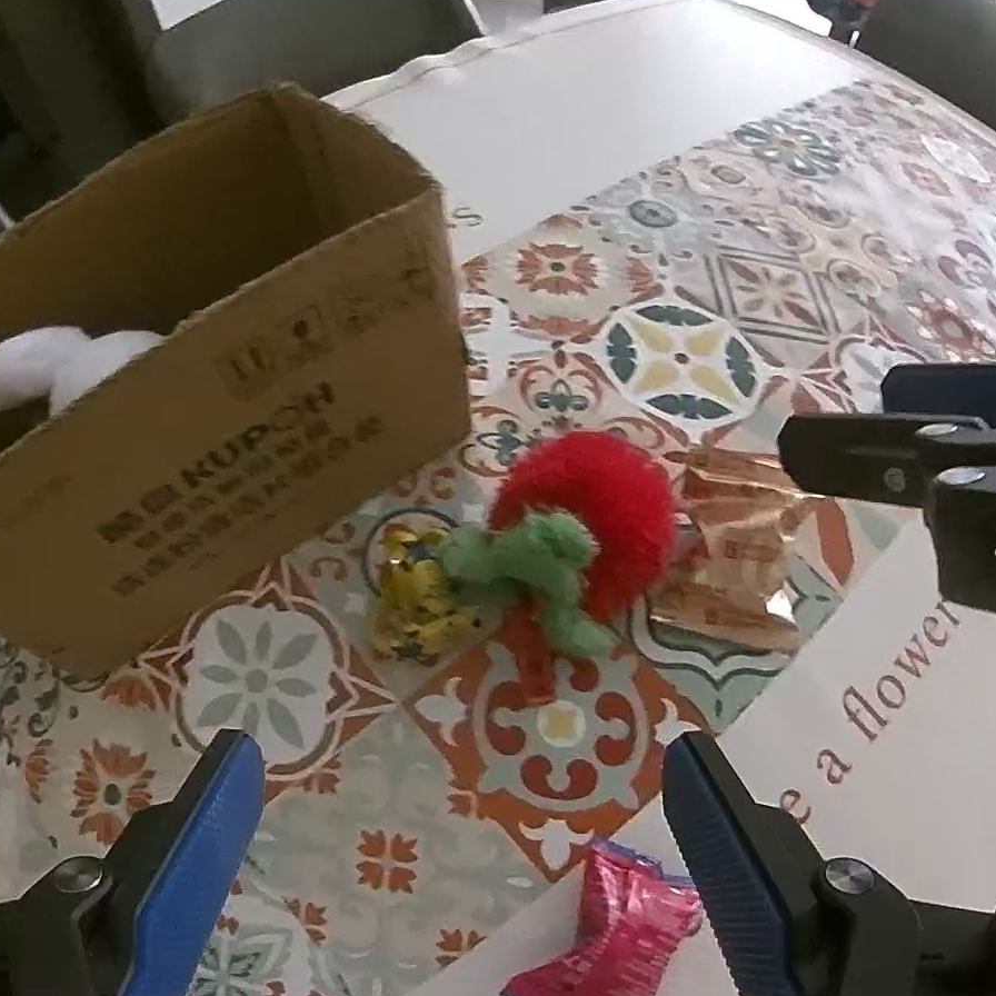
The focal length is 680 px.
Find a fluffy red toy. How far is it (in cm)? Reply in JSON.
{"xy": [596, 478], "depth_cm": 25.1}
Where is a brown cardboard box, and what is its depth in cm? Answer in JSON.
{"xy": [269, 232], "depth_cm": 32.5}
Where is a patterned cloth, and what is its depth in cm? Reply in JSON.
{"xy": [745, 282], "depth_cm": 37.4}
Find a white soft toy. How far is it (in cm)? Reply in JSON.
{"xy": [59, 362], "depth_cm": 24.8}
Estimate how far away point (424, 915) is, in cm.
25.1
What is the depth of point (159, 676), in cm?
30.3
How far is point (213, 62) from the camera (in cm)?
48.4
